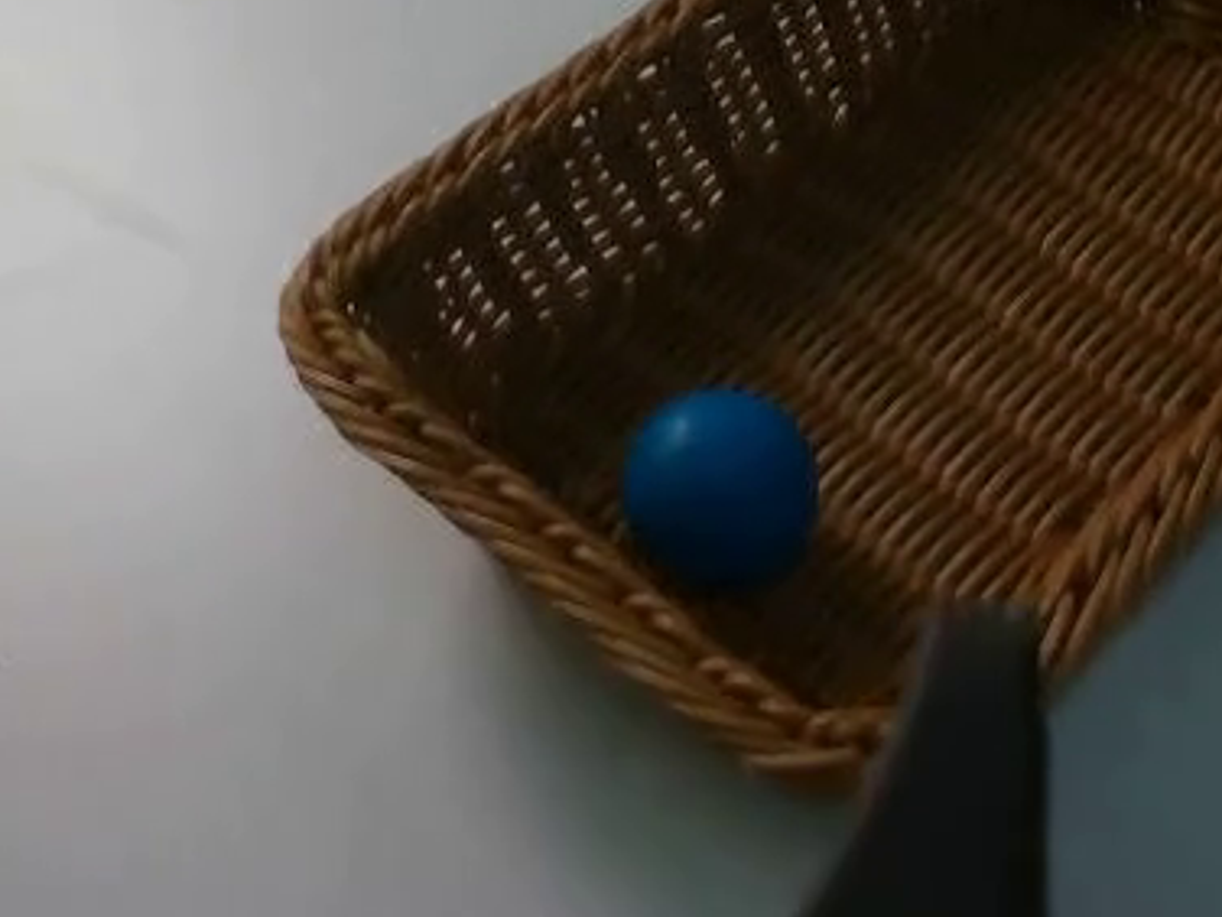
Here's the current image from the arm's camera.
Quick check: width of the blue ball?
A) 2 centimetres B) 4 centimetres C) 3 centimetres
B
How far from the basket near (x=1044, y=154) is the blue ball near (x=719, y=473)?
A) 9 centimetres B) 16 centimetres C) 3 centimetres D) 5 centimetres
B
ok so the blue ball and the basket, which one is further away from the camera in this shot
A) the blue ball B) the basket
B
